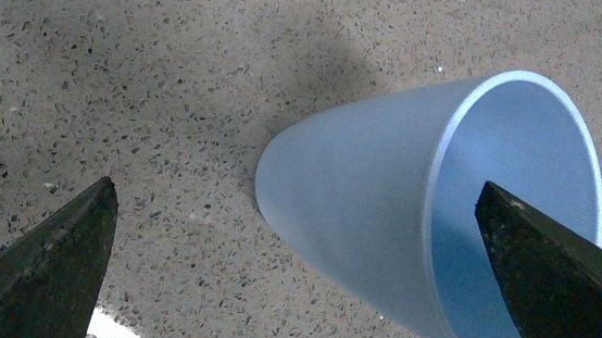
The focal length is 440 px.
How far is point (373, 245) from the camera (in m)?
0.108
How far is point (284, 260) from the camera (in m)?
0.198
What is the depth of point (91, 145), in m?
0.160
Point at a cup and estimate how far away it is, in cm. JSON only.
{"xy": [368, 186], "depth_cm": 11.1}
